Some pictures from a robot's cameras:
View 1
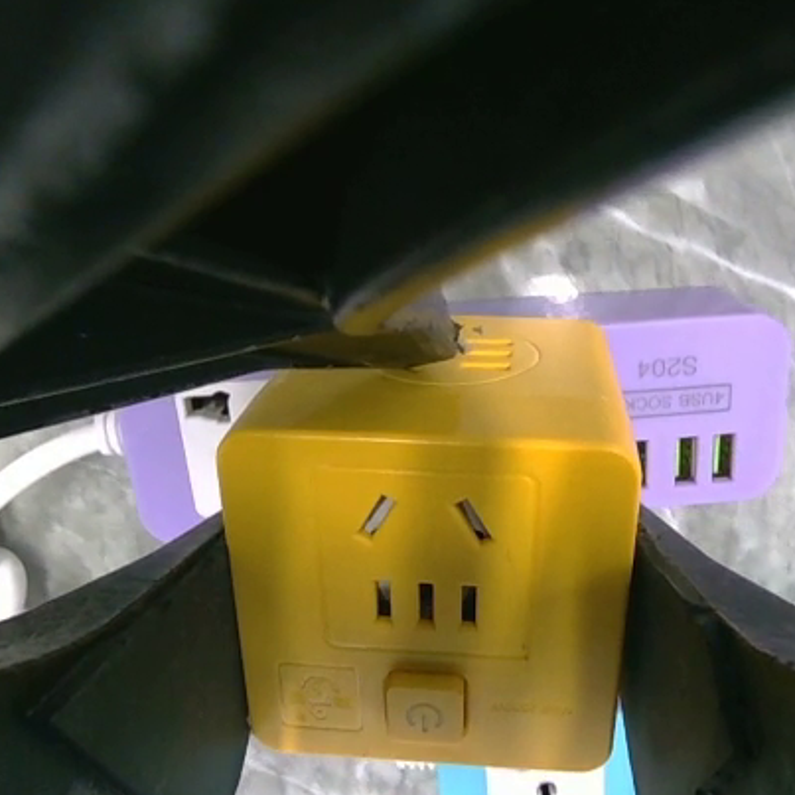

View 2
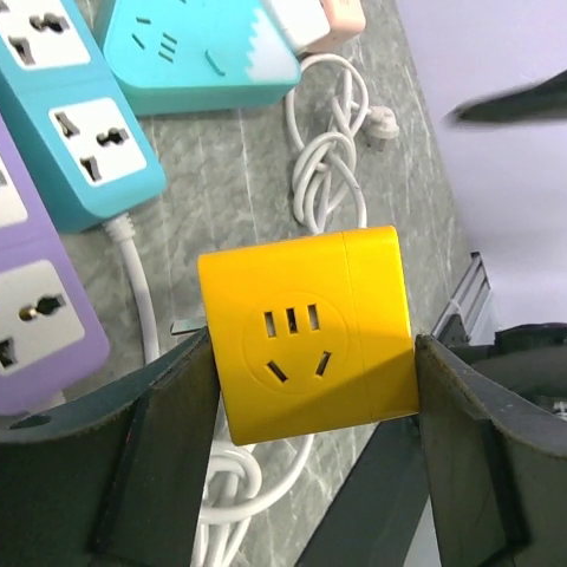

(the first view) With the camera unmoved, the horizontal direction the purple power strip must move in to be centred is left.
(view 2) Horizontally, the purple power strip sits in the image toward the left.
